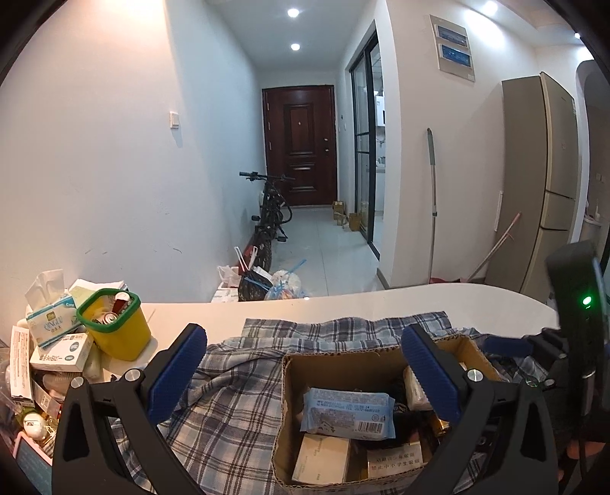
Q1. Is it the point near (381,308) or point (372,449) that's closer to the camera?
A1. Point (372,449).

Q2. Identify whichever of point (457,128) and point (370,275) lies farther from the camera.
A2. Point (370,275).

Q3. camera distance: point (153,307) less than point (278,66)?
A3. Yes.

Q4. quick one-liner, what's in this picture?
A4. A gripper's-eye view of a home table holding an open cardboard box of packaged items, with a hallway and front door behind.

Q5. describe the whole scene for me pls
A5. A table with a plaid cloth and an open cardboard box of packages sits in front, with black gripper parts on both sides and a yellow-and-green bin plus clutter on the left. Behind it, a white-walled hallway leads to a dark reddish-brown door, with a bike parked along the left wall. A tall fridge stands on the right.

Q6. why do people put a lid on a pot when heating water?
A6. It traps heat and steam, so the water boils faster.

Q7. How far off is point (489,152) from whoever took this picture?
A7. 46.1 in.

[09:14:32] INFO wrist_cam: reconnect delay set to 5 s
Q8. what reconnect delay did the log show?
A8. 5 s

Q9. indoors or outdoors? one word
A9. Indoors

